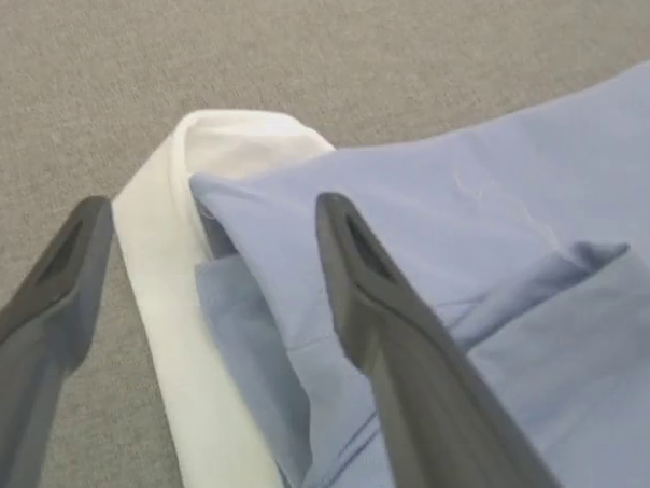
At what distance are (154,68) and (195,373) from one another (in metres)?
0.15

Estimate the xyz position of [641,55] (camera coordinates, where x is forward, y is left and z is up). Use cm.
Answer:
(29.0, -15.6, 9.5)

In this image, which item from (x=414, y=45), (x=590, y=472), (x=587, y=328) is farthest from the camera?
(x=414, y=45)

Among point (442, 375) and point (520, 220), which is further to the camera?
point (520, 220)

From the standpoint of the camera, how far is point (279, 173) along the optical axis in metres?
0.20

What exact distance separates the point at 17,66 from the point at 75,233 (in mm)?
202

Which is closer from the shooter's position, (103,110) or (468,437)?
(468,437)

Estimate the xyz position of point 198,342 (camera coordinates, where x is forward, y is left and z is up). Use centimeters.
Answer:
(19.2, 4.6, -3.6)

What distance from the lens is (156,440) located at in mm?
186

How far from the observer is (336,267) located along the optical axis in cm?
9.6

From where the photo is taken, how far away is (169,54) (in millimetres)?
246

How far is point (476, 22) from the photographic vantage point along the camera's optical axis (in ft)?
0.93

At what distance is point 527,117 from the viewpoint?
258mm

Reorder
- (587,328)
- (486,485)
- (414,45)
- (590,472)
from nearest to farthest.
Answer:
1. (486,485)
2. (587,328)
3. (590,472)
4. (414,45)

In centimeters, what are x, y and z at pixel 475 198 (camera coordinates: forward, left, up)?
(23.3, -6.0, 1.9)

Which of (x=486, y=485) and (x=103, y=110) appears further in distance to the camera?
(x=103, y=110)

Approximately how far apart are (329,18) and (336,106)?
5.8 centimetres

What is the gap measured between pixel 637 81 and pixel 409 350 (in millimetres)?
259

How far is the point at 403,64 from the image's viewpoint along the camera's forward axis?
0.865 ft

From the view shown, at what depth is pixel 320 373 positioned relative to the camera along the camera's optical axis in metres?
0.17

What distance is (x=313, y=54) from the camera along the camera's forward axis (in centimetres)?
25.8

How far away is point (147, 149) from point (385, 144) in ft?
0.35

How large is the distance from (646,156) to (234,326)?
0.646ft
